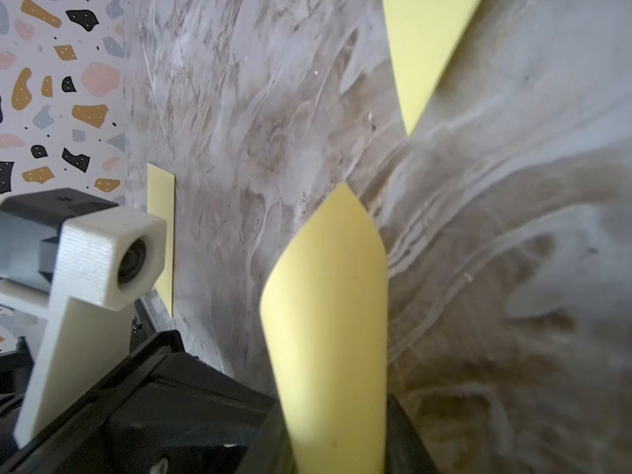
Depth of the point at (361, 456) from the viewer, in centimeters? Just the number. 7.2
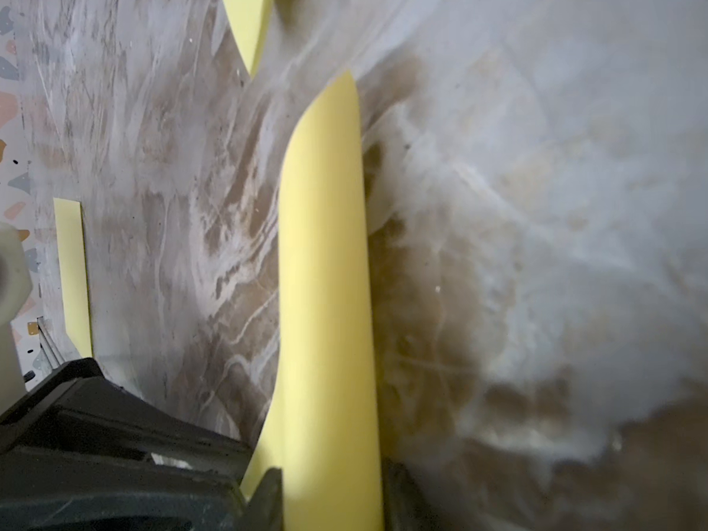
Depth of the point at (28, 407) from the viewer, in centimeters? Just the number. 15.6
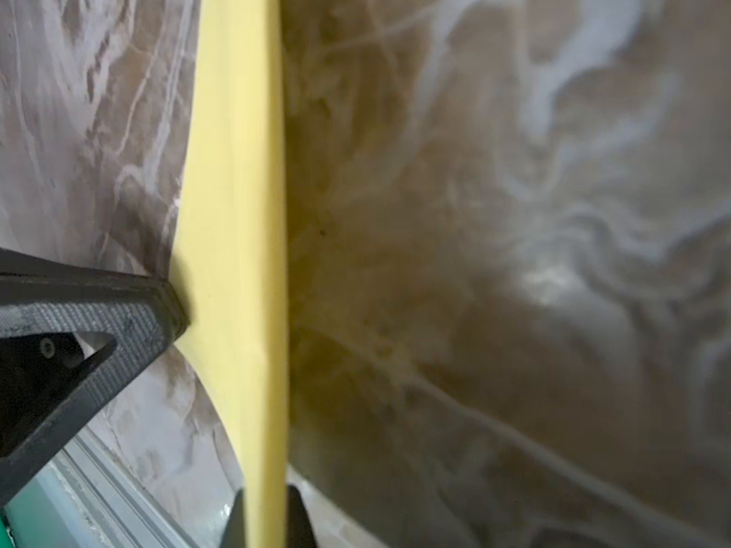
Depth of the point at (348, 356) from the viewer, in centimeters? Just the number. 9.4
